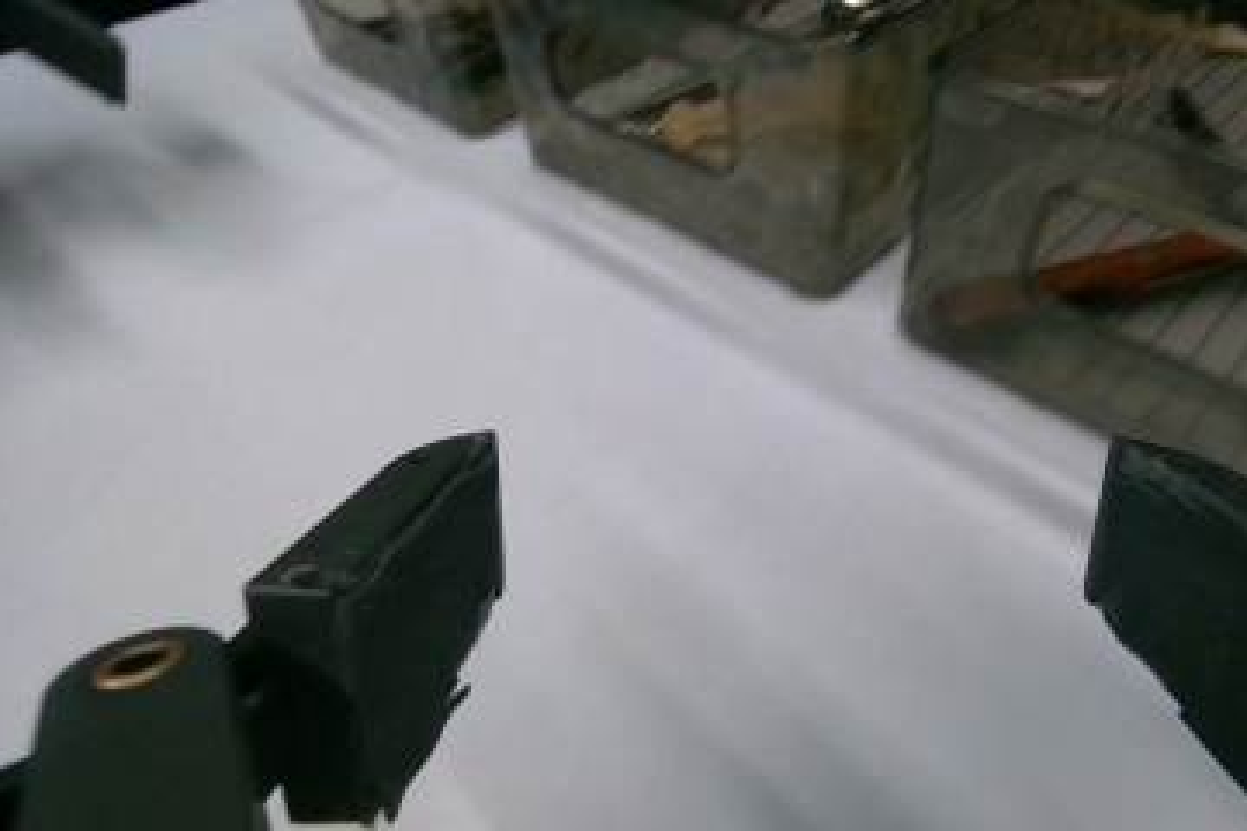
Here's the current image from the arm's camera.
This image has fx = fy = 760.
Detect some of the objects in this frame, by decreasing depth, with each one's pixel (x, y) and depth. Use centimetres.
- gray translucent plastic bin: [441, 57]; 29.3 cm
- gray translucent plastic bin: [784, 136]; 19.9 cm

